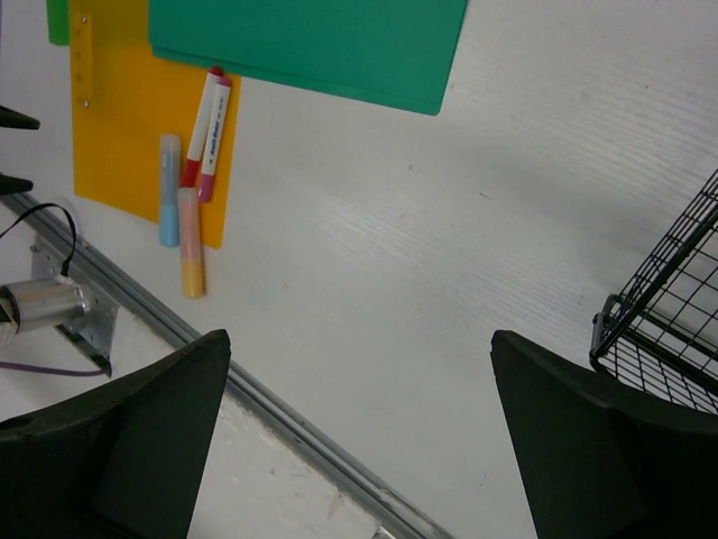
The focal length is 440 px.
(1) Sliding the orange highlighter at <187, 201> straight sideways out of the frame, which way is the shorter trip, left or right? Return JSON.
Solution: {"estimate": "left"}
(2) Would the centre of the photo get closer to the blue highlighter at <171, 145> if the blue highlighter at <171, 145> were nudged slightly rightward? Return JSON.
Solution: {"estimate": "yes"}
